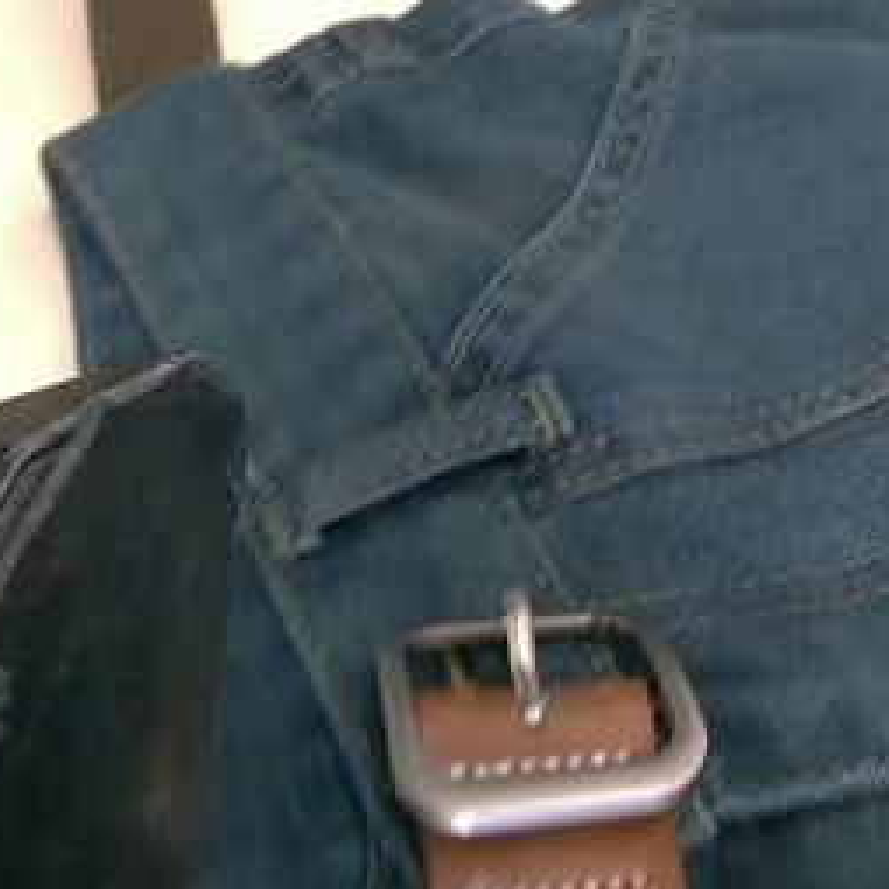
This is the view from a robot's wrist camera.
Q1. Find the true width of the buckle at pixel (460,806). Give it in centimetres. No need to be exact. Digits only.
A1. 4

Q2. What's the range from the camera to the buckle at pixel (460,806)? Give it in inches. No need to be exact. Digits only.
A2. 7

